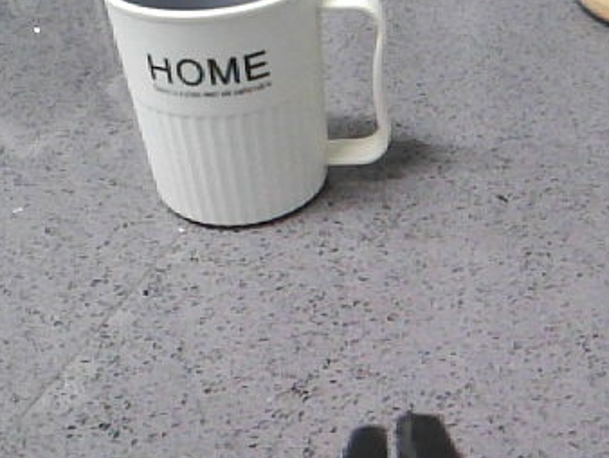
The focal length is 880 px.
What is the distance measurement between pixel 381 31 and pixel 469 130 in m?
0.089

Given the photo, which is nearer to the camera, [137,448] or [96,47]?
[137,448]

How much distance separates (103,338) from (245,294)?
0.052m

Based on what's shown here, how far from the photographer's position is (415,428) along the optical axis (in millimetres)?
110

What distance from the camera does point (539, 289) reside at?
31.6 centimetres

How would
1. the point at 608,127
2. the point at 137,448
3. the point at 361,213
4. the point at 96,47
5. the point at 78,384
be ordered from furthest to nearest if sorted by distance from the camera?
the point at 96,47 > the point at 608,127 > the point at 361,213 > the point at 78,384 > the point at 137,448

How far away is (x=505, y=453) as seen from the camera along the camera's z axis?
258 millimetres

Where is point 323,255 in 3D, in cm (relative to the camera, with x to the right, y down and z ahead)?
(0.7, 1.0, 34.5)

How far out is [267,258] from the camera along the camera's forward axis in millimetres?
348

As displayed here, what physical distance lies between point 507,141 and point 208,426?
0.198 m

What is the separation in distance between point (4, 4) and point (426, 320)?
15.99 inches

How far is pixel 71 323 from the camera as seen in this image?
1.073 feet

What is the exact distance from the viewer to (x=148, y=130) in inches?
13.49

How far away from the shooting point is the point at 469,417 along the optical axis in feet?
0.890

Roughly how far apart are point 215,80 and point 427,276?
10.5 centimetres

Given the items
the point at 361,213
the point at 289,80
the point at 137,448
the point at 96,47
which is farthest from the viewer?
the point at 96,47

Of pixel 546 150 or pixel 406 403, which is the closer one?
pixel 406 403

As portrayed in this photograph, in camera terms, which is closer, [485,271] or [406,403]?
[406,403]

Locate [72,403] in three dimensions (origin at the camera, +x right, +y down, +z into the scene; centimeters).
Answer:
(-7.4, 5.6, 29.5)

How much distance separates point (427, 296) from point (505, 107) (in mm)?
143

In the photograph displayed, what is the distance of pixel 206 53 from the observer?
303 mm

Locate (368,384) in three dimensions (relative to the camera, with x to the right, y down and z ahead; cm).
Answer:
(2.1, 5.1, 28.7)

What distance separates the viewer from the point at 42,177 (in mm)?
412
